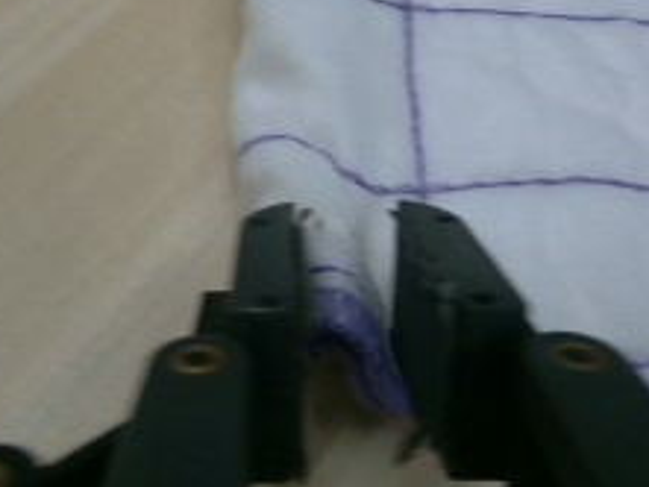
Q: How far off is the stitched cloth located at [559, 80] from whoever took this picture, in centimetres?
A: The depth is 13.1 cm.
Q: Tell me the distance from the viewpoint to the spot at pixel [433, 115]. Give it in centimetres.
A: The depth is 12.1 cm.
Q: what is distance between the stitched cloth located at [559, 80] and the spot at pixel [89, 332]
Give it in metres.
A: I'd say 0.104 m.
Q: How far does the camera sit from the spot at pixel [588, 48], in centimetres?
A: Looks like 13.8 cm.
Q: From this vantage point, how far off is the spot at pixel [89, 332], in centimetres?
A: It's about 11.1 cm away.
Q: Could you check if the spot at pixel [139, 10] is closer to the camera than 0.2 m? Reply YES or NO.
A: YES
